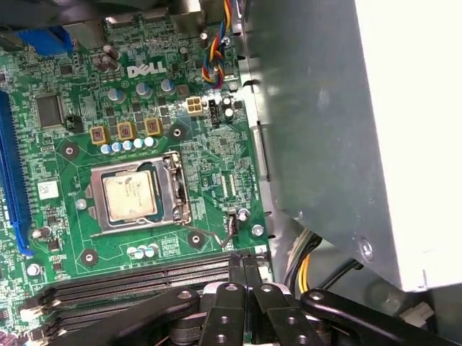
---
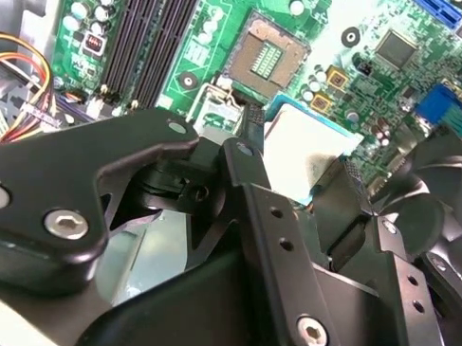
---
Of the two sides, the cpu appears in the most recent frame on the right.
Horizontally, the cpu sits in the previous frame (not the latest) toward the left.
